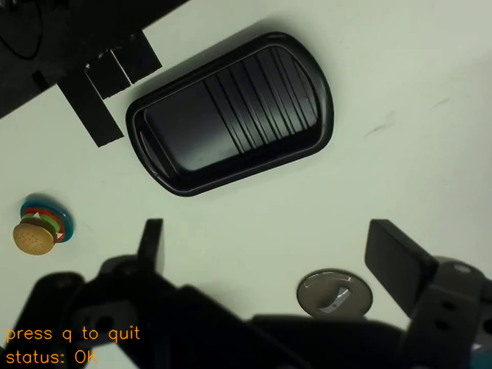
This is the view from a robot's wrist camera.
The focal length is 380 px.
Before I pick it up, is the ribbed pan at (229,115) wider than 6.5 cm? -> yes
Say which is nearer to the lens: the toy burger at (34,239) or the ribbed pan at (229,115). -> ribbed pan
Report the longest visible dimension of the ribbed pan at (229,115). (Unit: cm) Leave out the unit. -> 25.9
